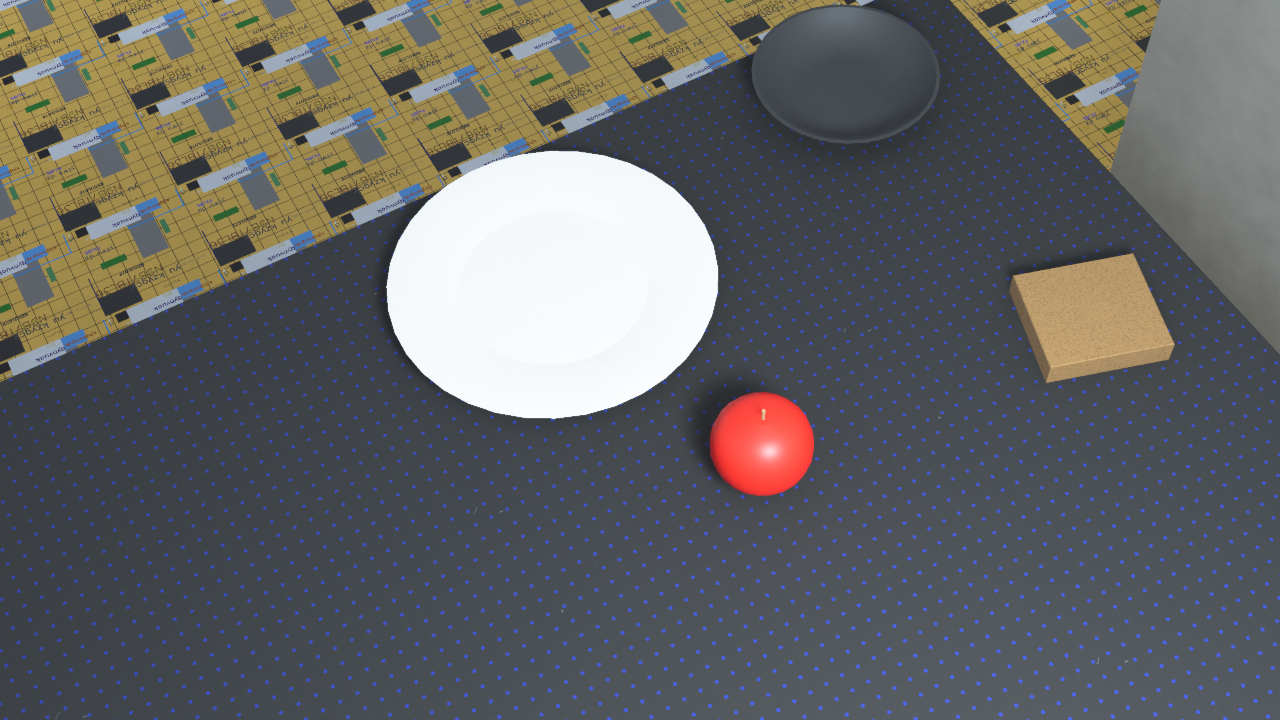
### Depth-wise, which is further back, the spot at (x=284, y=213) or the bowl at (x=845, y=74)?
the spot at (x=284, y=213)

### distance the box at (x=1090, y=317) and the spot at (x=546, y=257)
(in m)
~0.42 m

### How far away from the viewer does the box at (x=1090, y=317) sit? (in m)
~1.31 m

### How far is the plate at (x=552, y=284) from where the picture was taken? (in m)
~1.36 m

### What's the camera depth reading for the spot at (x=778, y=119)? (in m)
~1.42 m

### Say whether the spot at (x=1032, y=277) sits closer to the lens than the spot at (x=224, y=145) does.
yes

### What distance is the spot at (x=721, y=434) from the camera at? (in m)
~1.22 m

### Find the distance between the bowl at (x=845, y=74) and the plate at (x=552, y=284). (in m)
~0.32 m

